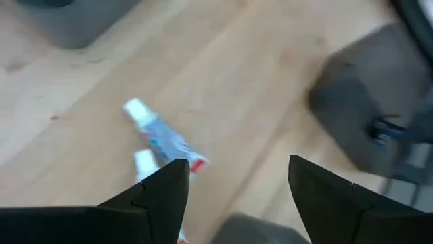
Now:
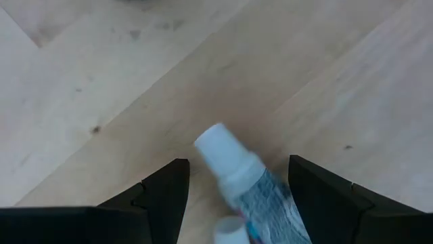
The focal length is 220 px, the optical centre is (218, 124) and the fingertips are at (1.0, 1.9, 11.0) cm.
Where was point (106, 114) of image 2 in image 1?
[60, 107]
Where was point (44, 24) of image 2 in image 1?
[14, 62]
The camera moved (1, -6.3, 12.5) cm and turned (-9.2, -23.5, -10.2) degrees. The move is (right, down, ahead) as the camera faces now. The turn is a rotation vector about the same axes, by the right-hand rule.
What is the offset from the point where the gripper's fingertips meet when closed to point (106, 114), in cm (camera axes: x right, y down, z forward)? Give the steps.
Match in image 1: (60, 107)
Lens distortion: small
With the camera's turn undone = (60, 107) rotated by (9.2, 23.5, 10.2) degrees = (175, 60)
Disparity in x = 175 - 106 = 69 px
Pixels from centre = 175 - 218 = -43 px
Depth = (focal length * move right - pixels from centre * move ahead) / disparity = (220 * 1 - (-43) * 12.5) / 69 = (220 - (-537.5)) / 69 = 757.5 / 69 = 11.0 cm
Right of the camera = (x - centre x) * depth / focal length = (106 - 218) * 11.0 / 220 = -5.6 cm
Down from the camera = (y - centre y) * depth / focal length = (114 - 124) * 11.0 / 220 = -0.5 cm
Offset = (right, down, depth) - fingertips = (-5.6, -0.5, 11.0) - (1.0, 1.9, 11.0) = (-6.6, -2.4, 0.0) cm
Between the fingers? no
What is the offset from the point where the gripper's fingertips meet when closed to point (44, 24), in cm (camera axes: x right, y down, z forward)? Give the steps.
Match in image 1: (14, 62)
Lens distortion: small
With the camera's turn undone = (14, 62) rotated by (9.2, 23.5, 10.2) degrees = (147, 18)
Disparity in x = 147 - 44 = 103 px
Pixels from centre = 147 - 218 = -71 px
Depth = (focal length * move right - pixels from centre * move ahead) / disparity = (220 * 1 - (-71) * 12.5) / 103 = (220 - (-887.5)) / 103 = 1107.5 / 103 = 10.8 cm
Right of the camera: about -8.7 cm
Down from the camera: about -5.0 cm
Offset = (right, down, depth) - fingertips = (-8.7, -5.0, 10.8) - (1.0, 1.9, 11.0) = (-9.7, -6.9, -0.2) cm
Between the fingers? no
